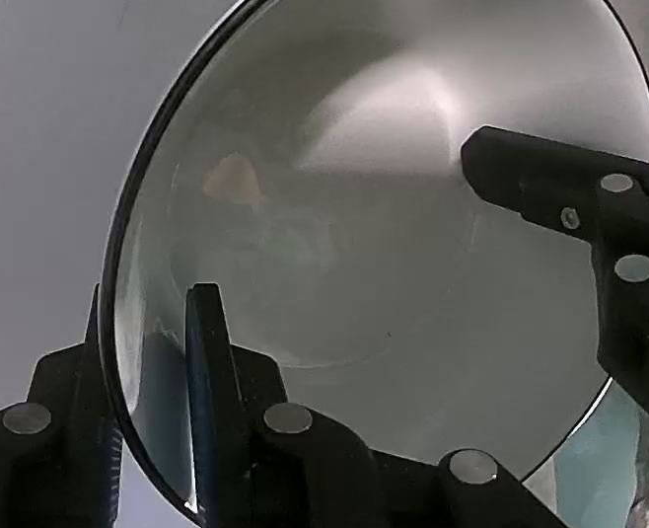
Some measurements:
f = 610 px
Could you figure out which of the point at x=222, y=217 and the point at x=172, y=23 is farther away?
The point at x=172, y=23.
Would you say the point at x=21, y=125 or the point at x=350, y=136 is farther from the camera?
The point at x=21, y=125.
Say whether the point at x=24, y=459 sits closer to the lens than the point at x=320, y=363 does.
Yep.
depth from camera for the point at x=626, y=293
10.5 centimetres.
